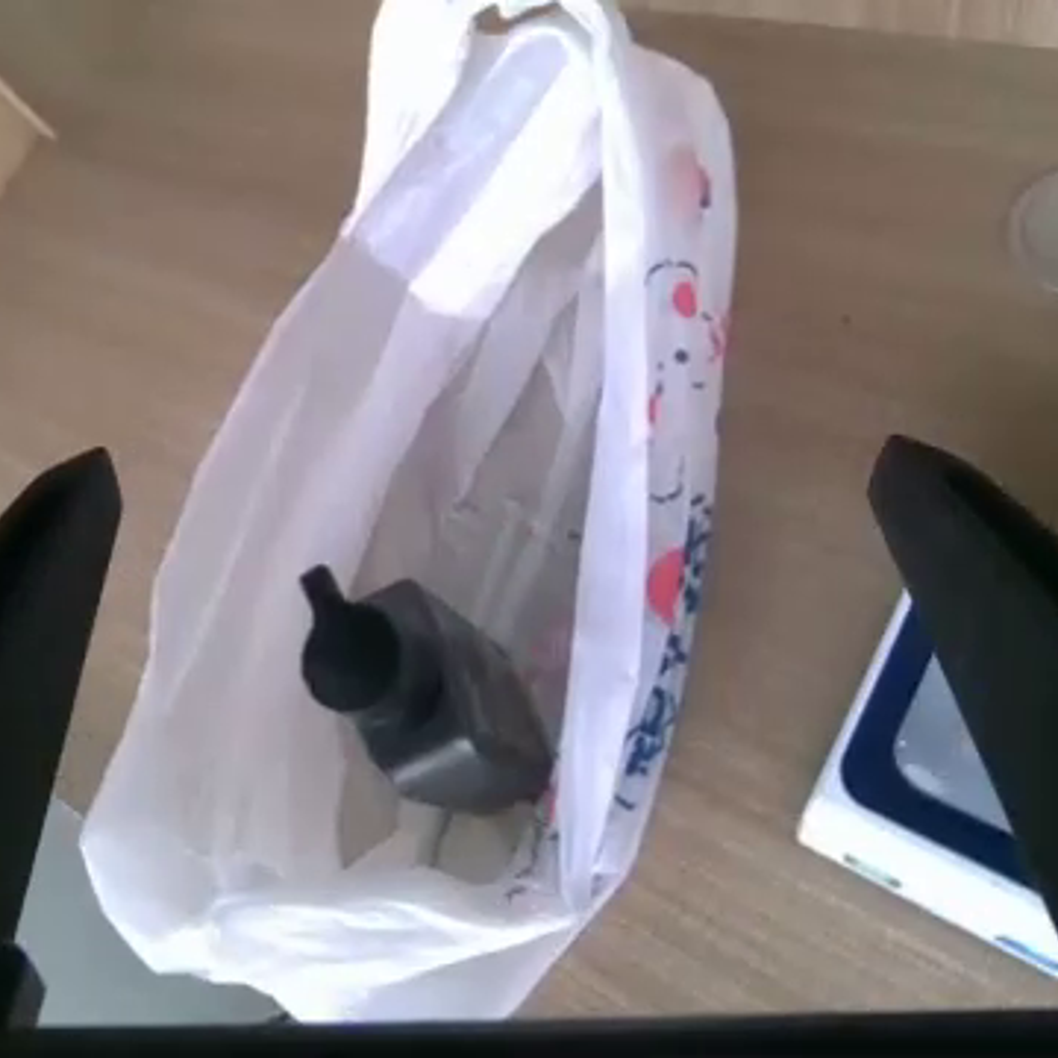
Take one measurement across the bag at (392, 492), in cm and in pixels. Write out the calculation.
True span ≈ 19.6 cm
Endpoints: (213, 439), (700, 583)
Span in pixels = √((700 - 213)² + (583 - 439)²) = 508 px
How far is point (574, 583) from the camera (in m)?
0.383
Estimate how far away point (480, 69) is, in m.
0.351
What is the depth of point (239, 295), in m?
0.518
